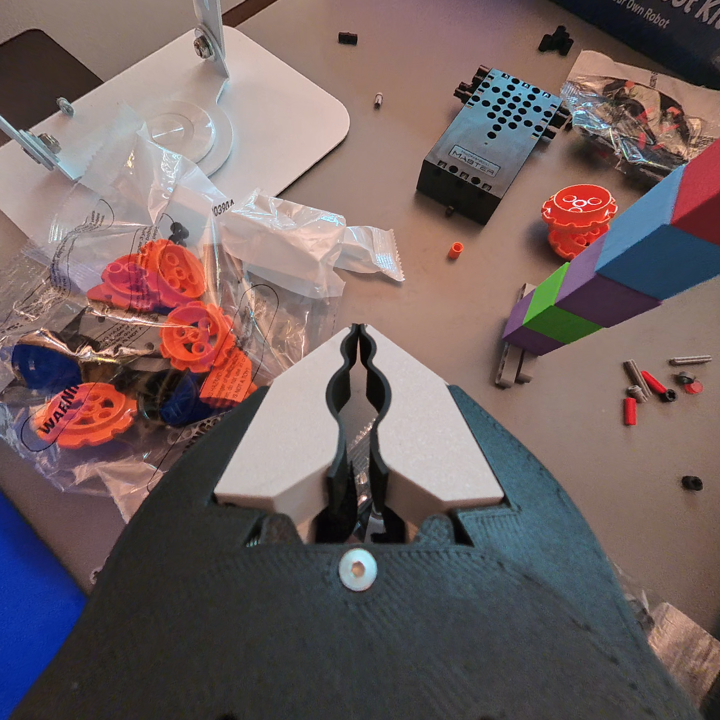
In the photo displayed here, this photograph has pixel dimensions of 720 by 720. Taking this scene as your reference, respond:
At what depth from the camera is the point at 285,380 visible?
0.320 feet

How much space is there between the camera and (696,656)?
142 mm

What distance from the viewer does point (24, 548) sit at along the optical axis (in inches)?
5.59

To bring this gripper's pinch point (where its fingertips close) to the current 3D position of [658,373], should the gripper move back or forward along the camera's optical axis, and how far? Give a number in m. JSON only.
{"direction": "forward", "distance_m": 0.036}

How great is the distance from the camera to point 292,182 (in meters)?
0.218

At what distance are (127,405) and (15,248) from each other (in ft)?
0.474

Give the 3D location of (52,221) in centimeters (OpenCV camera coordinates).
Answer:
(-20.3, -9.2, 19.9)

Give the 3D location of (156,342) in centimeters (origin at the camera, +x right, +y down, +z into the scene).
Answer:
(-10.9, -0.9, 16.2)

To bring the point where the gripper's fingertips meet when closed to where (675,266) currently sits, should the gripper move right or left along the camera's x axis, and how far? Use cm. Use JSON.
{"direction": "right", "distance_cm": 10.0}

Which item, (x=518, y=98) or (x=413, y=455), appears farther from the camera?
(x=518, y=98)

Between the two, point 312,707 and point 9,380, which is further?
point 9,380

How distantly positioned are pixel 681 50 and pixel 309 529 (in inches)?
17.81

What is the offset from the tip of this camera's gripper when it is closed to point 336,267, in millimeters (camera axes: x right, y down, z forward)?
(-15, -46, 49)

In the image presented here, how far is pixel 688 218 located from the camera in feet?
0.271

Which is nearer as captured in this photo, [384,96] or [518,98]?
[518,98]

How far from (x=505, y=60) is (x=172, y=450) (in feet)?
1.266

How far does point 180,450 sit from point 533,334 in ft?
0.641

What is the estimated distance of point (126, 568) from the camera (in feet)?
0.173

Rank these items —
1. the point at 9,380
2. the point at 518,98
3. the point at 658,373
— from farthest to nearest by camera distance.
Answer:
the point at 518,98
the point at 658,373
the point at 9,380

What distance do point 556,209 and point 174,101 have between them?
0.275 m

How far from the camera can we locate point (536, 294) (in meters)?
0.160

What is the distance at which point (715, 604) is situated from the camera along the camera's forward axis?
15.5cm

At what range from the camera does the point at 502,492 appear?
0.212 ft

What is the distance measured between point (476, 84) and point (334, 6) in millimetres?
160

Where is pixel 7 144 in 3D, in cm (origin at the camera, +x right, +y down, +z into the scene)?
(-24.9, -15.2, 21.3)

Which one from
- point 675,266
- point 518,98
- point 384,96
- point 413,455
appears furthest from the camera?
point 384,96

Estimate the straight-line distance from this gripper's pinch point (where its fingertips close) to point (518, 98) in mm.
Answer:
212
